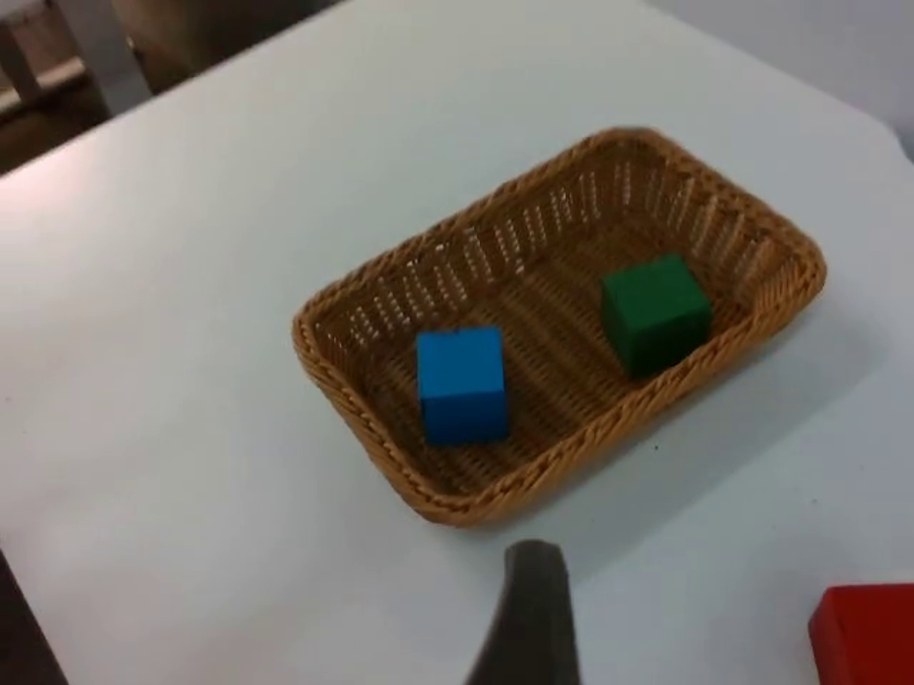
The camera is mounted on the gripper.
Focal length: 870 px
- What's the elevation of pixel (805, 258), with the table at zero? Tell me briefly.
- Measured up from the table, pixel (805, 258) is at 0.066 m.
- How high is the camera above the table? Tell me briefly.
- The camera is 0.461 m above the table.
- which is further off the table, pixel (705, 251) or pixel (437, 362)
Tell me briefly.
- The one that's higher is pixel (437, 362).
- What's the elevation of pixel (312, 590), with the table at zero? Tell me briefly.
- Relative to the table, the height of pixel (312, 590) is 0.000 m.
